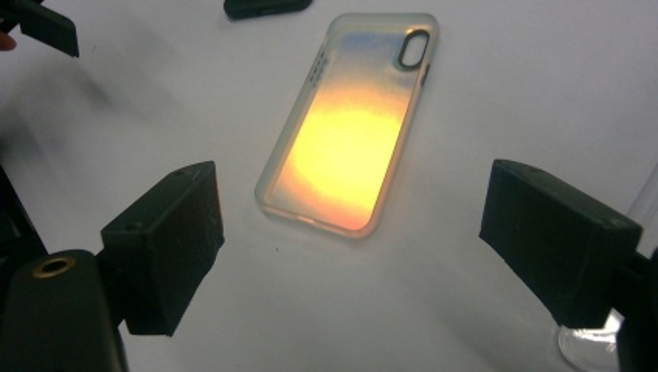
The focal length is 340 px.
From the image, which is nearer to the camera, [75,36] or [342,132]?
[342,132]

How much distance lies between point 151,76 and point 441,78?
0.233 meters

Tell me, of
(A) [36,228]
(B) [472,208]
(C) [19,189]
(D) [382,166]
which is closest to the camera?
(B) [472,208]

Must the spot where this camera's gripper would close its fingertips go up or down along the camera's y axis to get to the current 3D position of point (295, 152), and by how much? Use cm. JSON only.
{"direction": "up", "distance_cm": 2.7}

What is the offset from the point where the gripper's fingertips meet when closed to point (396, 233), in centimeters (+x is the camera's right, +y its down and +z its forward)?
(2.6, 1.8, 5.9)

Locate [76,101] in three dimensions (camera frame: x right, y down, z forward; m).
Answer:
(-0.226, -0.076, 0.301)

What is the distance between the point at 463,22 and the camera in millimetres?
211

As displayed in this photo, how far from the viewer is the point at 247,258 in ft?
0.628

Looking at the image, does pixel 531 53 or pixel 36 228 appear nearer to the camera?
pixel 531 53

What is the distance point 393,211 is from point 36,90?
371 millimetres

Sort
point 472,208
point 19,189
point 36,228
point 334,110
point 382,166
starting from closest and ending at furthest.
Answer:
point 472,208 → point 382,166 → point 334,110 → point 36,228 → point 19,189

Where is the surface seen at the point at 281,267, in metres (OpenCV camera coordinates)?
(-0.025, 0.044, 0.183)

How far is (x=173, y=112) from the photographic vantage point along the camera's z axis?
25.7 centimetres

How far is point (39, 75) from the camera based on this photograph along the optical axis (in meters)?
0.338

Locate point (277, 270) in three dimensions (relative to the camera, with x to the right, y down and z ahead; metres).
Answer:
(-0.028, 0.046, 0.183)

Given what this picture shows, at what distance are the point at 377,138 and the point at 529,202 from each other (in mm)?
119

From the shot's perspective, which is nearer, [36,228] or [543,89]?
[543,89]

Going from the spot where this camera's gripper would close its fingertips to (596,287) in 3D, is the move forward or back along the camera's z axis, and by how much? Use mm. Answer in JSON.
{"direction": "back", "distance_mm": 43}

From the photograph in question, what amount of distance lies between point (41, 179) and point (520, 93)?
0.356 m

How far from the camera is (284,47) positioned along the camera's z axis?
0.249 metres

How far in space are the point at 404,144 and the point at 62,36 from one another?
24.3 centimetres

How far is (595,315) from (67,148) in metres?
0.350

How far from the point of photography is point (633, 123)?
159 millimetres

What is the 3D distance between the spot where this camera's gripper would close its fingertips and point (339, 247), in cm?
7.1

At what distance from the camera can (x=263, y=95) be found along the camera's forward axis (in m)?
0.236

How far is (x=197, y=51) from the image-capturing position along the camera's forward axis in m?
0.277

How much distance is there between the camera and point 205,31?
0.285 m
